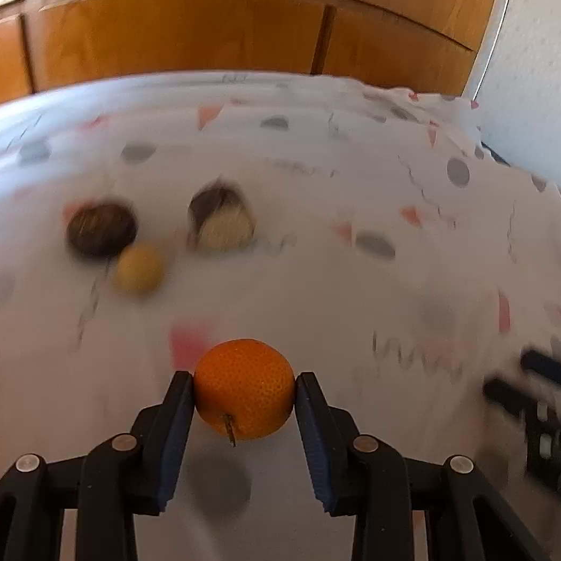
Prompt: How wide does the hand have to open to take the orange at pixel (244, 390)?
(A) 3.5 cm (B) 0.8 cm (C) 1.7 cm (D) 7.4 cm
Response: (A)

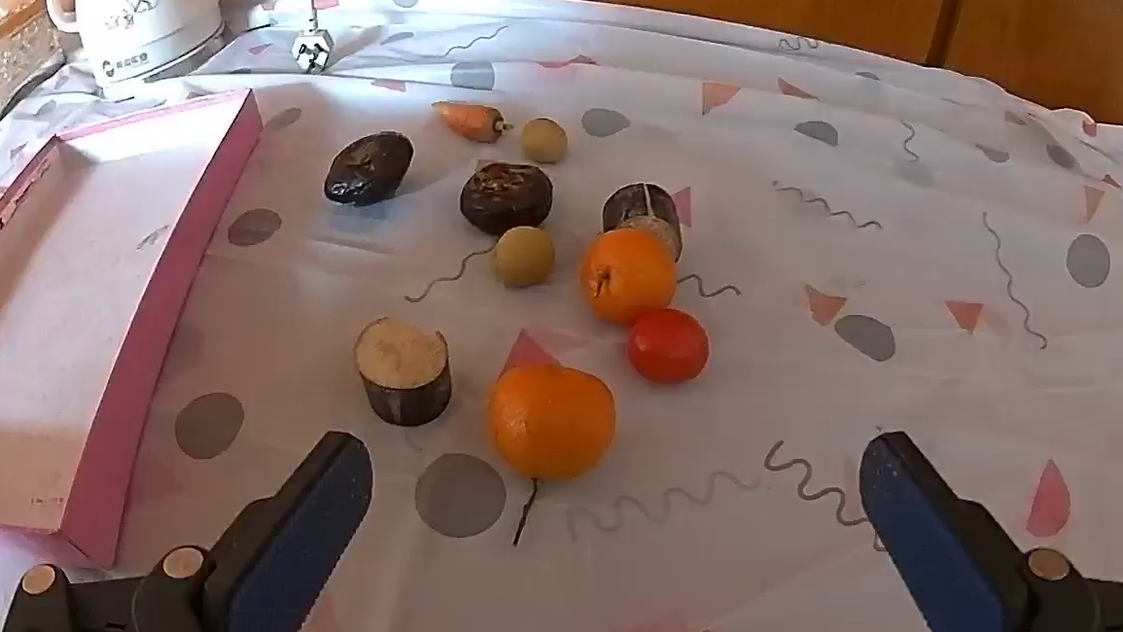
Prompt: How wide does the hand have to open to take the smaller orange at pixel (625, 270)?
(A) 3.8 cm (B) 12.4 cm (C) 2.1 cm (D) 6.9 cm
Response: (A)

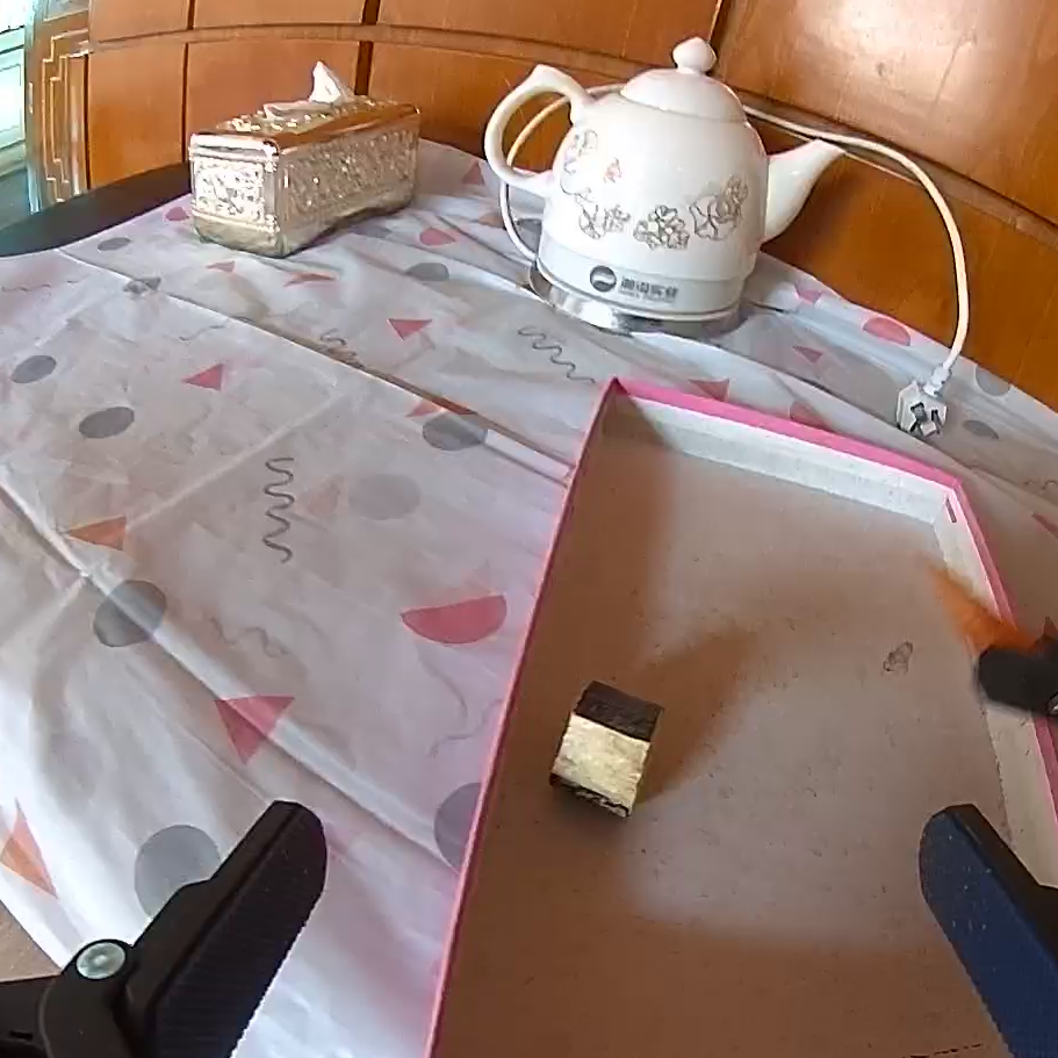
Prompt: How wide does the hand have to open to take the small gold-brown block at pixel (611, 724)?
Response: 2.4 cm.

